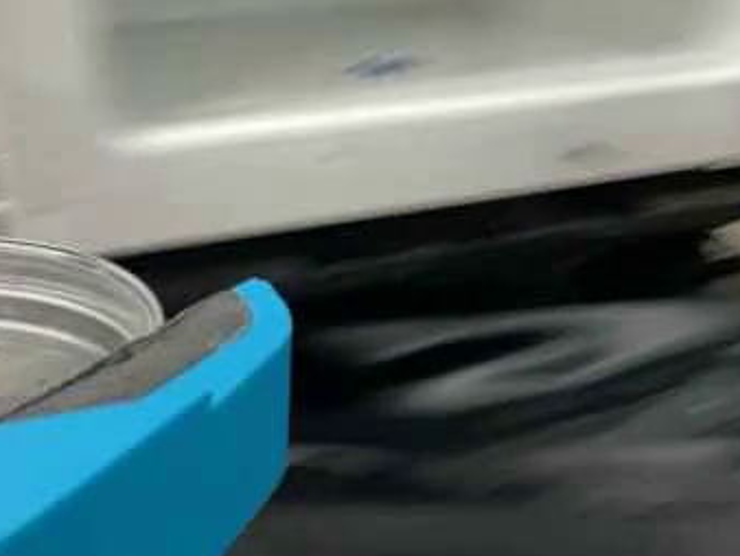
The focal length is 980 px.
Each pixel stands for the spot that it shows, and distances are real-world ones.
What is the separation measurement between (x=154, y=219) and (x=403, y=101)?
90mm

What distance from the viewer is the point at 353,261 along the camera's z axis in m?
0.344

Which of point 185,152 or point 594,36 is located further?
point 594,36

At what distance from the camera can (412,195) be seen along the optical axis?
12.81 inches

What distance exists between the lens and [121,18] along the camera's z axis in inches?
21.16

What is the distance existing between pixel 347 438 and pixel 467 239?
0.276ft

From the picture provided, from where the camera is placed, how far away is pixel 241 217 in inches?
11.92

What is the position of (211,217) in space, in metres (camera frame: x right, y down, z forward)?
(-0.048, -0.018, 0.298)

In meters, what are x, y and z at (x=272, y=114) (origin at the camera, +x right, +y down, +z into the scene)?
(-0.031, -0.051, 0.306)

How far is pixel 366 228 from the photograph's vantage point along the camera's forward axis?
34.4 centimetres

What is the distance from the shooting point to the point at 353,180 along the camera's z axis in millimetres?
315

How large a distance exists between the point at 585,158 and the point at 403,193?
0.239 feet

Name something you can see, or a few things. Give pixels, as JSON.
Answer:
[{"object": "petri dish", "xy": [16, 338]}]

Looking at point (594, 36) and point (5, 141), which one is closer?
point (5, 141)

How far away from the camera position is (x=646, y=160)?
0.365 meters

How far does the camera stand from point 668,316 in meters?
0.372

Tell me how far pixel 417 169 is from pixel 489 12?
252 millimetres
